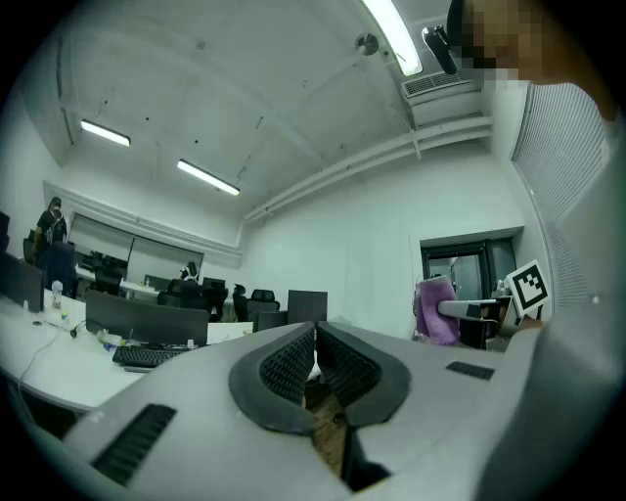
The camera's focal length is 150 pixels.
Is the surface at x=290, y=240 or is the cloth at pixel x=435, y=310 the farther one from the camera?
It's the surface at x=290, y=240.
hey which is further back, the surface at x=390, y=320 or the surface at x=260, y=150
It would be the surface at x=260, y=150.
am i right that the surface at x=188, y=221 is further from camera than the surface at x=325, y=306
Reply YES or NO.
YES.
Estimate the camera's range to the surface at x=320, y=254.
Depth: 7.4 feet.
Depth of the surface at x=236, y=124 from the viewer?
Looks like 5.7 feet.
Can you measure the cloth at pixel x=435, y=310 to the surface at x=320, y=254?
Somewhere around 6.7 feet.
